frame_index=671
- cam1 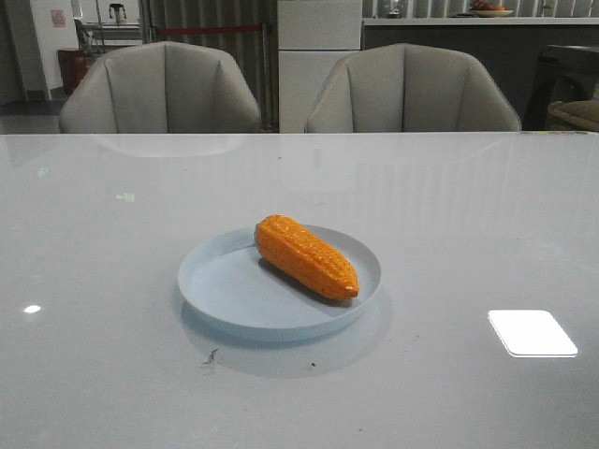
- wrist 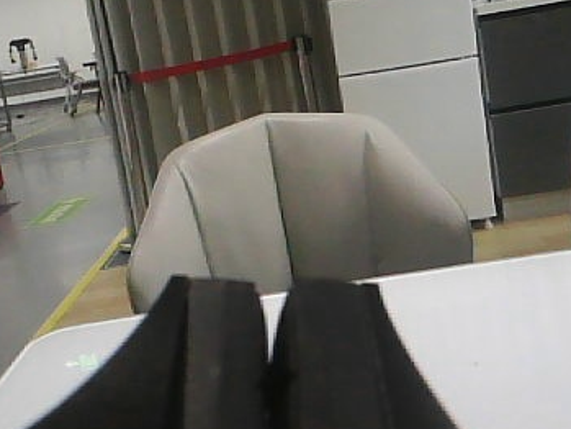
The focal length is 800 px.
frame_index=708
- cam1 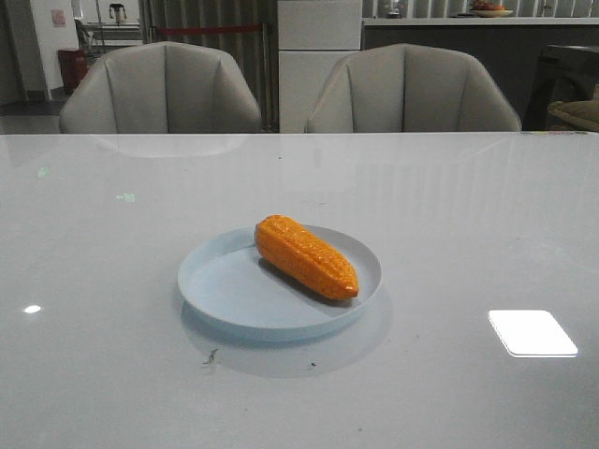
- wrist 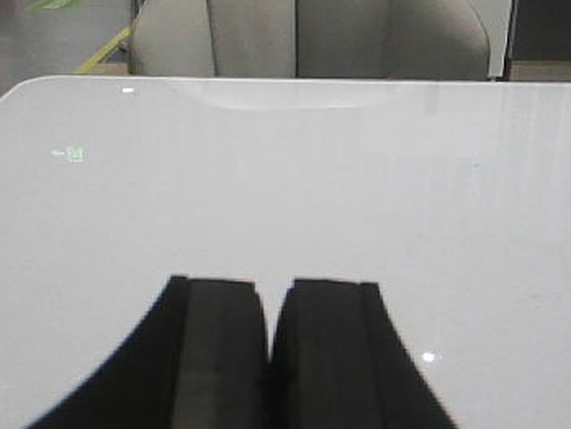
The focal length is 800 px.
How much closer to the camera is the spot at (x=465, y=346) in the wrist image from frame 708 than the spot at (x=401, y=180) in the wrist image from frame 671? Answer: 0.72 m
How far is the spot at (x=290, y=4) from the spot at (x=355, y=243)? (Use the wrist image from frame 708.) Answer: 0.68 m
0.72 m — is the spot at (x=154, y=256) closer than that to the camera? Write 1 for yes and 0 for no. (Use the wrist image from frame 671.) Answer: 0
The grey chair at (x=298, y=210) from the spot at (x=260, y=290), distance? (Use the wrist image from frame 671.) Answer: 0.13 m
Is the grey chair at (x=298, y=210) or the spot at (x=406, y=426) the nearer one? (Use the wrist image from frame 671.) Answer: the spot at (x=406, y=426)
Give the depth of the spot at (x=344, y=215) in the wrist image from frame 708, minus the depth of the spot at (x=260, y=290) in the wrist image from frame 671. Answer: -0.62 m
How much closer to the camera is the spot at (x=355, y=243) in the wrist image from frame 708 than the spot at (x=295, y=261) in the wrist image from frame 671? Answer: 0.68 m
